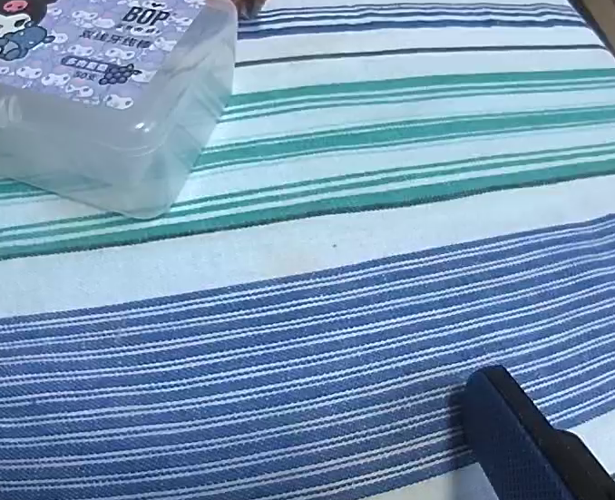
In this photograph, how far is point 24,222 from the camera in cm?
12.3

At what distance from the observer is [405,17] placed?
7.22 inches

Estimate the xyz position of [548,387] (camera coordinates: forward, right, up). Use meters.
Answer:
(0.116, 0.055, -0.031)

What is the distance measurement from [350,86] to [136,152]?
0.244 ft

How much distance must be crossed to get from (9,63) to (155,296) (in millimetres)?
63

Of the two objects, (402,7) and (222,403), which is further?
(402,7)

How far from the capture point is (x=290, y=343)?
0.380 feet

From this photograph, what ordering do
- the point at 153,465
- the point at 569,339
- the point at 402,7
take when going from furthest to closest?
the point at 402,7
the point at 569,339
the point at 153,465

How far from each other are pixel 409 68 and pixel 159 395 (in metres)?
0.121

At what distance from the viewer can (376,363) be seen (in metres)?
0.116

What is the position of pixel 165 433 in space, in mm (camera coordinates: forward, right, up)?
(103, -27, -36)

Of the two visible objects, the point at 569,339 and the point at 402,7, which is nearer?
the point at 569,339

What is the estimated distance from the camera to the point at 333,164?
14.3 centimetres

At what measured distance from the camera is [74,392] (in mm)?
104

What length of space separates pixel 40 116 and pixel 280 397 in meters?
0.078

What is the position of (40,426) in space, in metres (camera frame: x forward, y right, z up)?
(0.099, -0.052, -0.036)

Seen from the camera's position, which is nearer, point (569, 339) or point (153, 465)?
point (153, 465)

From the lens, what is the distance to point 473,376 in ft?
0.355

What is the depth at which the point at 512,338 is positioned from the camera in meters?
0.122

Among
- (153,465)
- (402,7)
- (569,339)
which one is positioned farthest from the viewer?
(402,7)

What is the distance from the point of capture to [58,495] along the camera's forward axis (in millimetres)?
93

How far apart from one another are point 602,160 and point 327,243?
9.6 cm

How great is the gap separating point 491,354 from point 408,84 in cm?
8.5
